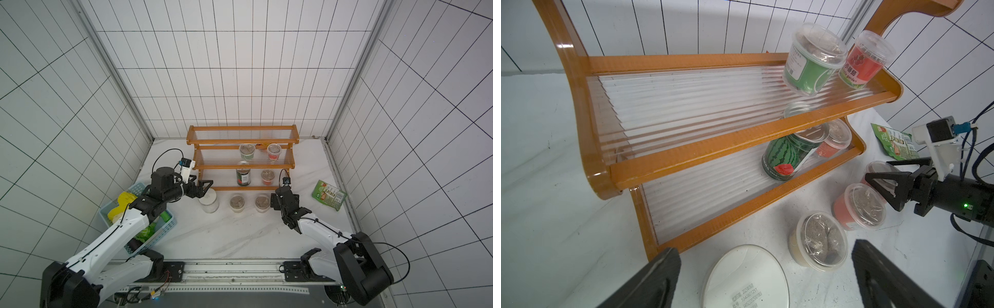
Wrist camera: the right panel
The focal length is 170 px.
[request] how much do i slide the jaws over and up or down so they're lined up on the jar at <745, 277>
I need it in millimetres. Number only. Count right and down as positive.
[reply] [-10, 88]
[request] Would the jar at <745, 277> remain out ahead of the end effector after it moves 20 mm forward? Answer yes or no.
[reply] Yes
